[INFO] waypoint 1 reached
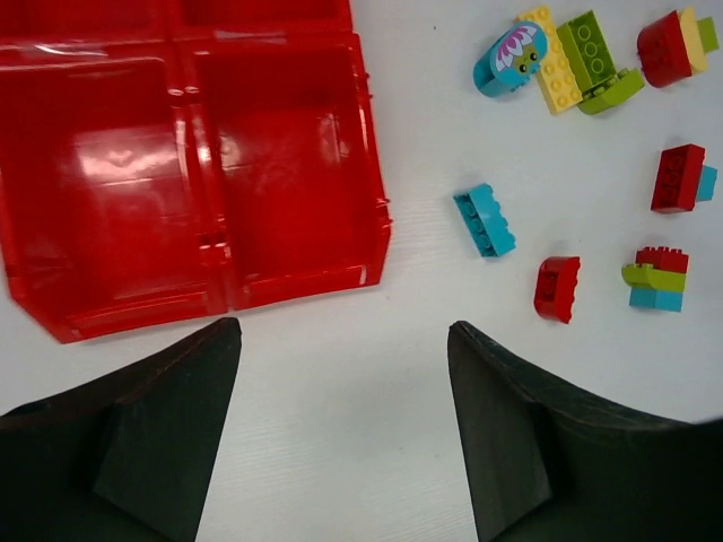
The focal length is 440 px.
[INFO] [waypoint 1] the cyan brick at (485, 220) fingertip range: 26.1cm
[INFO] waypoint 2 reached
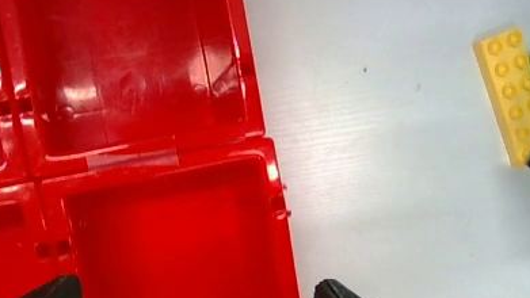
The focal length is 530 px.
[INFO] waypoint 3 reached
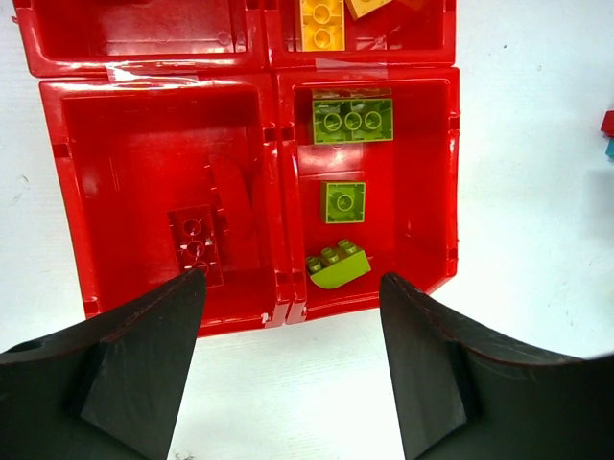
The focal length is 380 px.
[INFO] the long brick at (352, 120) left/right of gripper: right
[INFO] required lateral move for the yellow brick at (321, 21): right
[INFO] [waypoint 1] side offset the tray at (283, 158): left 5.6cm
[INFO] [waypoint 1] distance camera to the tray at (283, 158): 36.4cm
